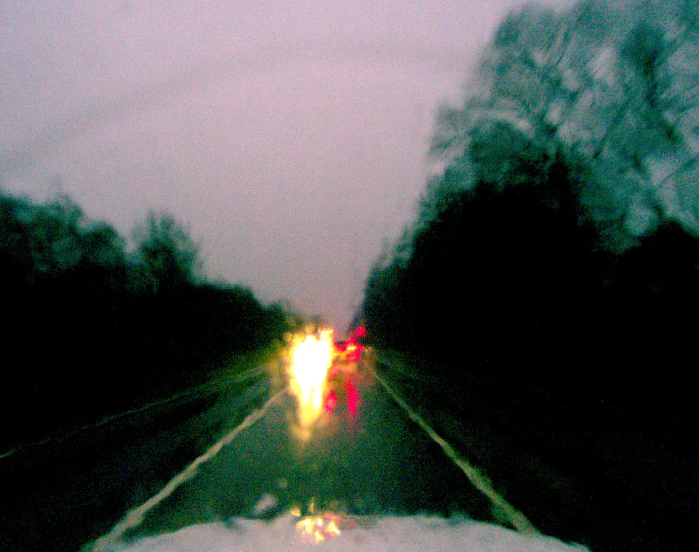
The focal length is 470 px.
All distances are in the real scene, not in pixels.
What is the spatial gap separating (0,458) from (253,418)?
165 inches

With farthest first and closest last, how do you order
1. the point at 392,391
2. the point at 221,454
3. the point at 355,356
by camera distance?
the point at 355,356 → the point at 392,391 → the point at 221,454

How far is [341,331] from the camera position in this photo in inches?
851

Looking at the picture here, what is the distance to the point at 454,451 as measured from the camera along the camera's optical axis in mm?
6196

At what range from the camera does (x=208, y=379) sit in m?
20.2

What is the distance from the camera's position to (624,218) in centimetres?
2321

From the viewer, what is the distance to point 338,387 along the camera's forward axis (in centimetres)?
2104

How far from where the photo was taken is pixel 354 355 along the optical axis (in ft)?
70.0

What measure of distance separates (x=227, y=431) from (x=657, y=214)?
93.8 ft

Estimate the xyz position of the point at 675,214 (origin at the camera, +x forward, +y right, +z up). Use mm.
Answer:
(23764, 15565, 2720)

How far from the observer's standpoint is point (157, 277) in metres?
34.5

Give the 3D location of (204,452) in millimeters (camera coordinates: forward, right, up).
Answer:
(6104, -1986, -2399)

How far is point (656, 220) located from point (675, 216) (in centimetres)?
80

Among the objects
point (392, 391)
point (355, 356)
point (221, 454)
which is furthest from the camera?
point (355, 356)

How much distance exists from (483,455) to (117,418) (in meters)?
7.89

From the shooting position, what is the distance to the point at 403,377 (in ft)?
59.5

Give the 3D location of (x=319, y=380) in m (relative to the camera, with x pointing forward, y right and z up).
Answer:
(21.07, -1.43, -4.82)

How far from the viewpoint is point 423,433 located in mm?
7386

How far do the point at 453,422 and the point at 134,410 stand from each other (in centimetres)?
781

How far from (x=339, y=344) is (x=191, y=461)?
51.4 feet

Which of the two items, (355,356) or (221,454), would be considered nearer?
(221,454)
